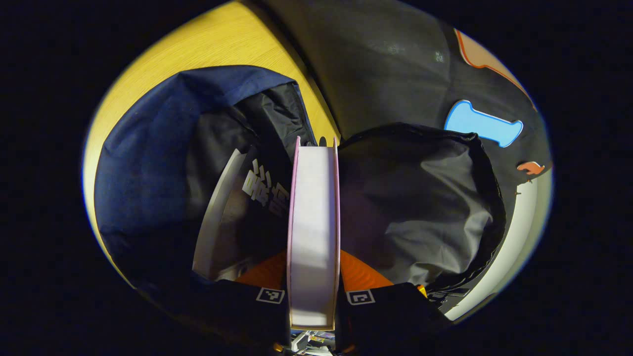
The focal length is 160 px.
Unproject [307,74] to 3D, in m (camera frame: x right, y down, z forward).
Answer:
(-0.018, -0.283, 0.296)

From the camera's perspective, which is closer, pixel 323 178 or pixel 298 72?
pixel 323 178

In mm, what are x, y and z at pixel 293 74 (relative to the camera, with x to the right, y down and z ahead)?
(-47, -251, 260)

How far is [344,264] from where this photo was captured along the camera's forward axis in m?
0.098

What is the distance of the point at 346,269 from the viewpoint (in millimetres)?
91

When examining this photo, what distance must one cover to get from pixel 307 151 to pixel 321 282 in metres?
0.112

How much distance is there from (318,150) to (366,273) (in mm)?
112

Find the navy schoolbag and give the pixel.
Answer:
(148, 163)

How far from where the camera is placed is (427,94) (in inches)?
8.59

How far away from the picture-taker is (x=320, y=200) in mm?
107

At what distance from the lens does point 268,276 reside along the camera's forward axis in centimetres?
8.0

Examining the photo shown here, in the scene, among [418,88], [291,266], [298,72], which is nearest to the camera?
[291,266]

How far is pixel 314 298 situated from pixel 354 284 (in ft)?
0.088

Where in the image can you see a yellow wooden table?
(212, 44)

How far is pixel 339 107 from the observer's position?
38.0cm

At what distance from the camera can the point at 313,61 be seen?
0.236m

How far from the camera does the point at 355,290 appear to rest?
68 mm

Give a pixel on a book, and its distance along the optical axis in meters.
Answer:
(314, 232), 0.095 meters

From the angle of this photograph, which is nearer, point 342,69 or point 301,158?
point 301,158

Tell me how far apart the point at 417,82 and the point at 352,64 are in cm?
13.4
